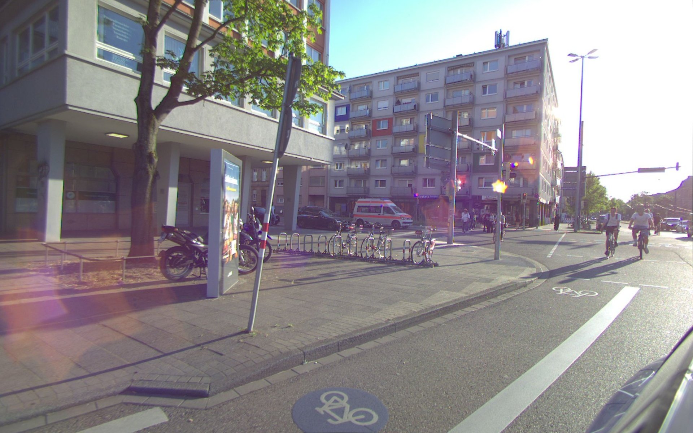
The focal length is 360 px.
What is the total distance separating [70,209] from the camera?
16388mm

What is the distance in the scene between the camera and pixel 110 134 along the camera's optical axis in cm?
1422

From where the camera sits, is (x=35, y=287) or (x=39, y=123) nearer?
(x=35, y=287)

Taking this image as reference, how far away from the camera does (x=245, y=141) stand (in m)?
16.0

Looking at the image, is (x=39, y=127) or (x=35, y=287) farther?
(x=39, y=127)

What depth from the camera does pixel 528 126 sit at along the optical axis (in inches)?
1671

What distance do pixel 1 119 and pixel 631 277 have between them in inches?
845

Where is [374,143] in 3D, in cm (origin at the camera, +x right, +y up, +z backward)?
(492, 992, -5327)

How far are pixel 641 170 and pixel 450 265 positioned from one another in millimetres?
38352

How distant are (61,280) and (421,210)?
47033mm

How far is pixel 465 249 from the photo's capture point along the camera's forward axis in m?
14.6

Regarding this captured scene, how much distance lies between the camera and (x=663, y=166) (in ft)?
115

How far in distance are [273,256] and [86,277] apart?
16.6 feet

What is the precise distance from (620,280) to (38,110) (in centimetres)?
1720

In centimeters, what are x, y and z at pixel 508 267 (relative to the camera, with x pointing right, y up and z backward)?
(457, -145, -987)

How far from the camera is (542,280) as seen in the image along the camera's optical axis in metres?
8.17

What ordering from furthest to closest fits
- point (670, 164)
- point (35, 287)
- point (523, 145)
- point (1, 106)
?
point (523, 145) > point (670, 164) > point (1, 106) > point (35, 287)

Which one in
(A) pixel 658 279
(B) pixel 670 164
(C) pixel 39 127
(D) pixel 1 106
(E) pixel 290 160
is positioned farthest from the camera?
(B) pixel 670 164

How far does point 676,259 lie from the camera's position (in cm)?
1196

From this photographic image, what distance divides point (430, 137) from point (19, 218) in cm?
1792

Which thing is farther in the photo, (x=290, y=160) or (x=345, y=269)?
(x=290, y=160)

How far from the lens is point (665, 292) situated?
276 inches

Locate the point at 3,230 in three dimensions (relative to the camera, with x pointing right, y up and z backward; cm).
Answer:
(-1362, -71, -1441)
